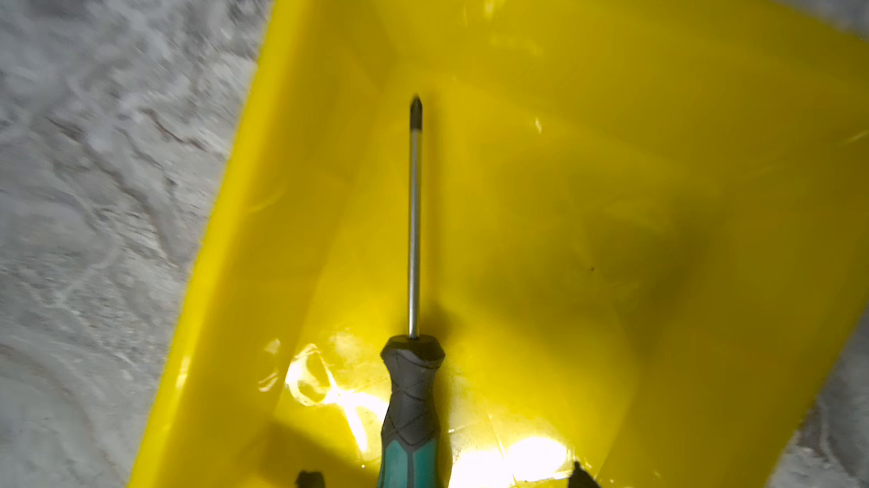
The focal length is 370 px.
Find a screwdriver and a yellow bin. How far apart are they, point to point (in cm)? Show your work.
Screwdriver: at (410, 476), depth ≈ 14.5 cm
Yellow bin: at (677, 194), depth ≈ 16.2 cm
Offset in the image plane ≈ 16.0 cm
Depth offset = 16.2 − 14.5 = 1.7 cm
Distance = √(offset in the image plane² + depth offset²) = √(16.0² + 1.7²) = 16.1 cm
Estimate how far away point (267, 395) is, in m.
0.181
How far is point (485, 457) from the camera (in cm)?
18.1
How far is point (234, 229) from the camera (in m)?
0.120
